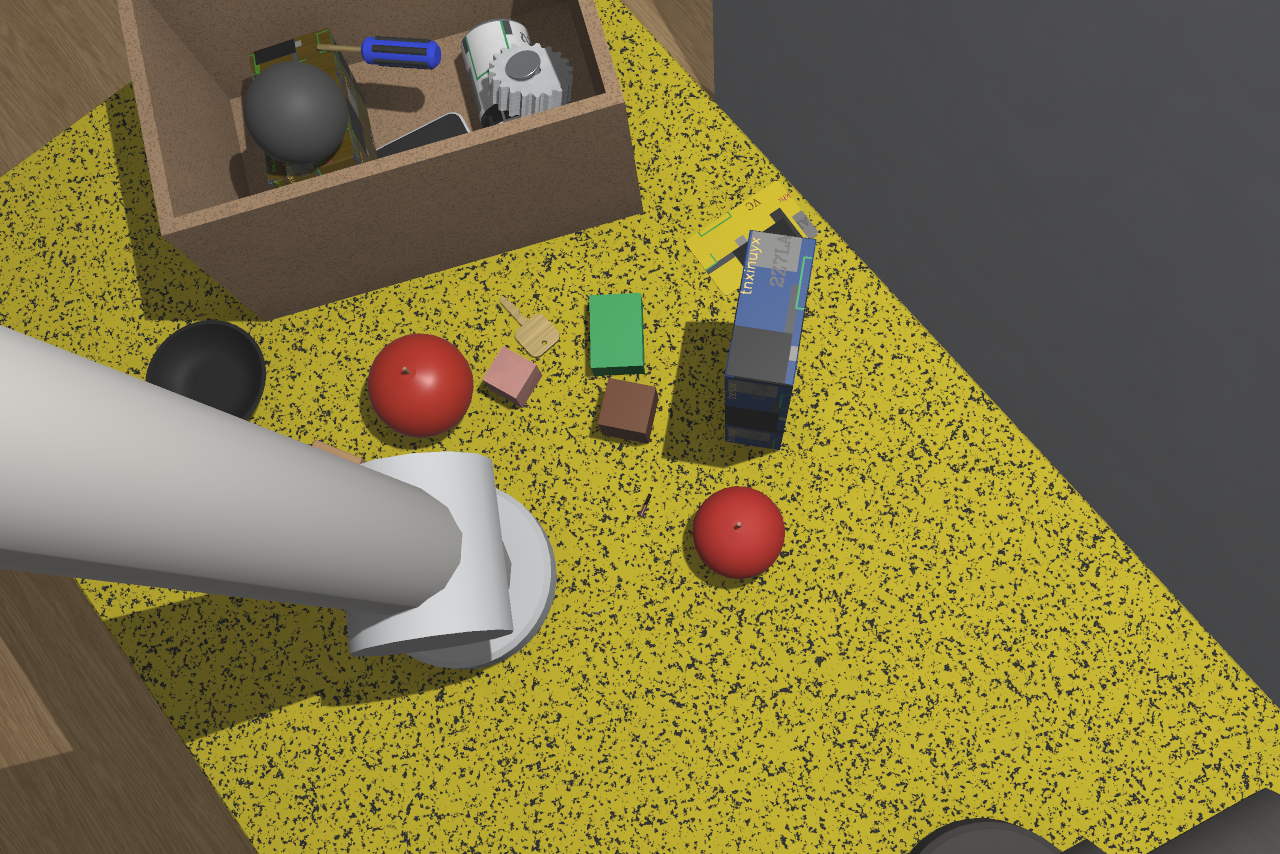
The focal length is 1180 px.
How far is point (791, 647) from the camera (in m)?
0.816
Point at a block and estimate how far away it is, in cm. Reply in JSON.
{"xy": [617, 334], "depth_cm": 85.4}
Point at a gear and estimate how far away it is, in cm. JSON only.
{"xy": [531, 88], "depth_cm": 83.0}
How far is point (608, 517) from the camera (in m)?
0.846
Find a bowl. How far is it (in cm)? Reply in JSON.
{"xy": [211, 366], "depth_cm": 89.0}
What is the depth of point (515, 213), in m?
0.840
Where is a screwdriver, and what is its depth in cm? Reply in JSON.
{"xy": [394, 52], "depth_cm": 83.5}
